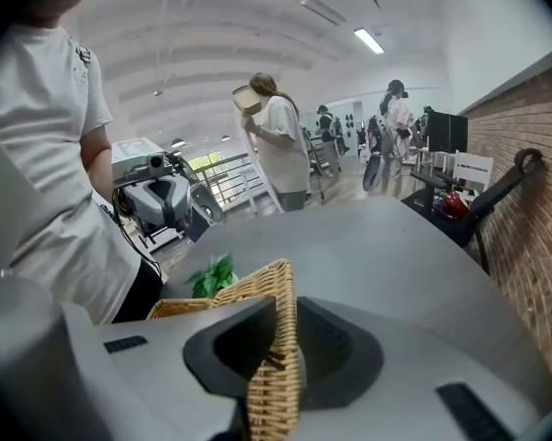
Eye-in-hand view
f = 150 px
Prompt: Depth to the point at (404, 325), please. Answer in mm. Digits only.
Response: 143

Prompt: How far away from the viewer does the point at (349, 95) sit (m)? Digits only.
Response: 3.308

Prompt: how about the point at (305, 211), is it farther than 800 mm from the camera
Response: No.

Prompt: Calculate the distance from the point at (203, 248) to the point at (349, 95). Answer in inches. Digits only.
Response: 207.4

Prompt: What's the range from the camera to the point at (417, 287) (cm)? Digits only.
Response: 18.1

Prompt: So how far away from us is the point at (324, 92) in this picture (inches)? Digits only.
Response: 147.5

